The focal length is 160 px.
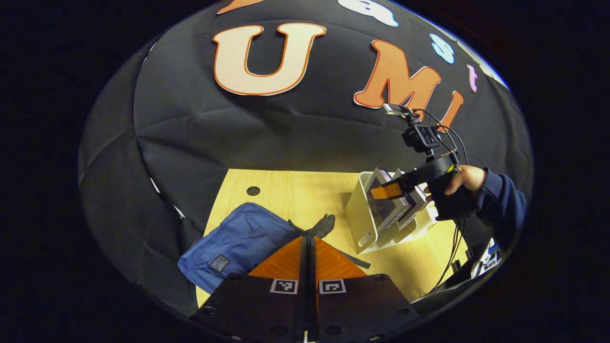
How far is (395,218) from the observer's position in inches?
13.18

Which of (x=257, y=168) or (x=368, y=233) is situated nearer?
(x=368, y=233)

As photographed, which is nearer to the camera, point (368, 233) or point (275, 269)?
point (275, 269)

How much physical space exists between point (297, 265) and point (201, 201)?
85.9 cm

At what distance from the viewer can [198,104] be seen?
1.267 ft

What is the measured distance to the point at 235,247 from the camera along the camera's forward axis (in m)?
0.297

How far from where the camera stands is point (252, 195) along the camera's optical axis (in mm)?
599

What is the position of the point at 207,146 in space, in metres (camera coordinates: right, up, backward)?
(-0.406, 0.144, -0.543)

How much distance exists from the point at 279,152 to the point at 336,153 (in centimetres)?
25.1

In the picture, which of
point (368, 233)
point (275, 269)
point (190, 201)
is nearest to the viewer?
point (275, 269)

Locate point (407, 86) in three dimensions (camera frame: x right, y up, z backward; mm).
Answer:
(385, 380, -371)

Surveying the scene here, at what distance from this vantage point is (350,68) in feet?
1.141

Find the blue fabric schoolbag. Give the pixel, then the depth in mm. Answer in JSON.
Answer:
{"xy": [238, 237], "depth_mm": 321}

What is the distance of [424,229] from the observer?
16.77 inches

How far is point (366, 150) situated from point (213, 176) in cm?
76.1

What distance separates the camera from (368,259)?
0.397 metres

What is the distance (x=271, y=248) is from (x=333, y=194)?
0.401 metres

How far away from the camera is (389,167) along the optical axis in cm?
76.0
